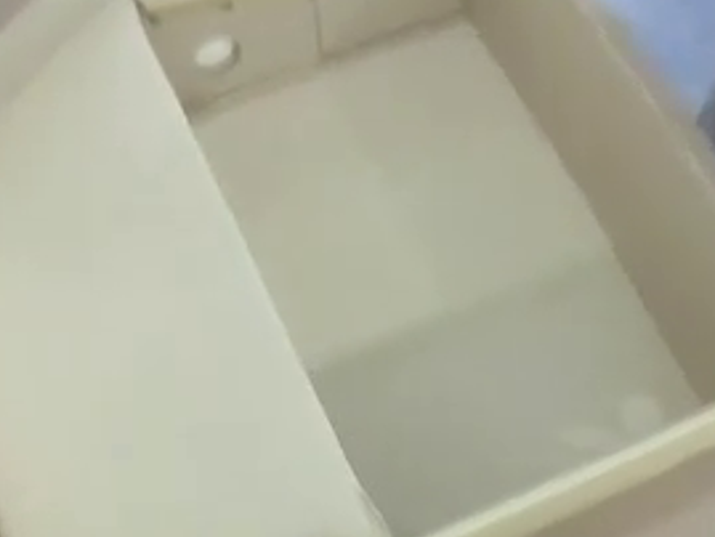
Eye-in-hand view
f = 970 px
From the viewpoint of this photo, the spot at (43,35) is 47 centimetres away.
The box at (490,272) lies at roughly 52 centimetres from the camera.
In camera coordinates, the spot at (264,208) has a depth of 56 centimetres.
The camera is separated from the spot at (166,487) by 40 centimetres.
